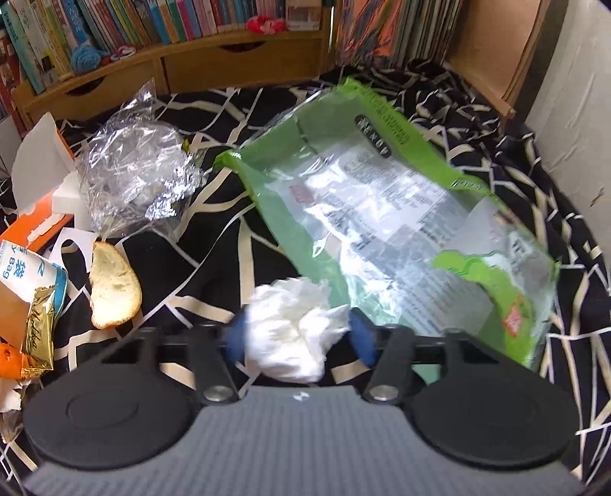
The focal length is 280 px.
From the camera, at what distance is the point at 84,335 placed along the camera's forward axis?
0.475ft

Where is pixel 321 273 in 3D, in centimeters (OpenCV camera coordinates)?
(1.2, 1.8, 18.6)

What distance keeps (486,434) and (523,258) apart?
6.30 inches

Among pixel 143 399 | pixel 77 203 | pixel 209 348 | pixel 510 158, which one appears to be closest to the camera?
pixel 143 399

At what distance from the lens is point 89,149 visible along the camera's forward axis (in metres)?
0.190

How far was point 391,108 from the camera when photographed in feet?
0.778

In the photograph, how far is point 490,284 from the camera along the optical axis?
12.4 centimetres

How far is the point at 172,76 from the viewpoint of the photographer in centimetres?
31.6

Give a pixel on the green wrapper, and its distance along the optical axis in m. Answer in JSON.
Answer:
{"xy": [382, 214], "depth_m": 0.213}

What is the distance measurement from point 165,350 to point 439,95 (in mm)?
386

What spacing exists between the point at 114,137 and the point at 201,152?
9.3cm

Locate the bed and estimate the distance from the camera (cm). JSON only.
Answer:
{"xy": [214, 267], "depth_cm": 18.6}

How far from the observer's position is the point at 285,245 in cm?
19.2

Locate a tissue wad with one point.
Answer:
[294, 328]

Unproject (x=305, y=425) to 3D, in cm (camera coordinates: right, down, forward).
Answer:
(0.0, 3.5, 4.7)

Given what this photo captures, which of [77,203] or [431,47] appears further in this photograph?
[431,47]

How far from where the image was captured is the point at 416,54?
1.138 ft

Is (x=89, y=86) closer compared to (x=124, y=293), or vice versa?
(x=124, y=293)

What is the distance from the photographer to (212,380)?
0.061 meters

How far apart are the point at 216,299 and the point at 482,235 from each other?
0.174 meters
